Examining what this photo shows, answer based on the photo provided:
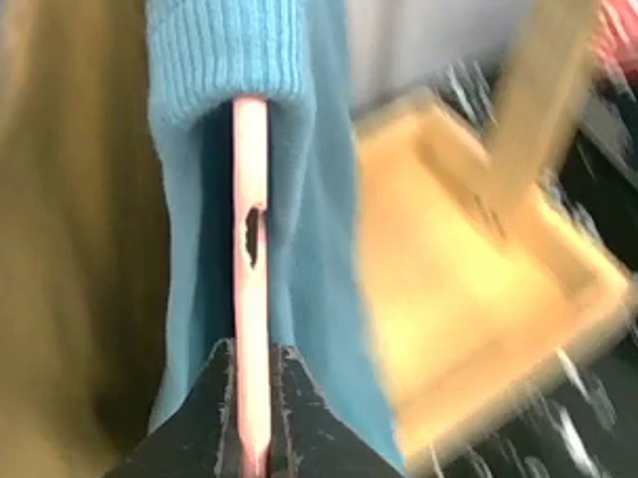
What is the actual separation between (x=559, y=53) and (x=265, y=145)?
432mm

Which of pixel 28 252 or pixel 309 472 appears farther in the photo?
pixel 28 252

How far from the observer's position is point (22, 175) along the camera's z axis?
22.9 centimetres

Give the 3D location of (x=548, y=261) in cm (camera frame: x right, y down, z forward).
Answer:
(17.9, 1.8, 65.0)

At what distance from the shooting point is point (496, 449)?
58.0 centimetres

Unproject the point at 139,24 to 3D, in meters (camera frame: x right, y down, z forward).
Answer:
(-0.077, -0.091, 0.346)

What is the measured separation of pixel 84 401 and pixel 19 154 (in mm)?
95

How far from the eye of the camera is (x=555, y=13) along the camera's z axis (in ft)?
1.626

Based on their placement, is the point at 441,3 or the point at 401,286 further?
the point at 441,3

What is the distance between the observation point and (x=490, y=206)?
66.0 centimetres

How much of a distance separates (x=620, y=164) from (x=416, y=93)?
19.3 centimetres

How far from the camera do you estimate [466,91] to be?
79.0 centimetres

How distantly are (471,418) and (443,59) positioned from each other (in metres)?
0.349

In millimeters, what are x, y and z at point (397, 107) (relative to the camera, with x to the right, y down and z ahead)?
(73, -122, 776)

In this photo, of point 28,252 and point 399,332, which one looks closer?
point 28,252

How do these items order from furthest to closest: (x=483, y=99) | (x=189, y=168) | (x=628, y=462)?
(x=483, y=99) → (x=628, y=462) → (x=189, y=168)

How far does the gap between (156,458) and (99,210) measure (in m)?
0.214

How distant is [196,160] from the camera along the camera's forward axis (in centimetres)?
13.1

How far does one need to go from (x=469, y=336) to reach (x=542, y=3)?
250 millimetres

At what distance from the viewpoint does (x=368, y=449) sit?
0.316 ft

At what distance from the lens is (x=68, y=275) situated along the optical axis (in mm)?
264

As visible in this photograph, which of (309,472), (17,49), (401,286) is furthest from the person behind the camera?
(401,286)

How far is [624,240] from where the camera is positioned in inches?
27.13
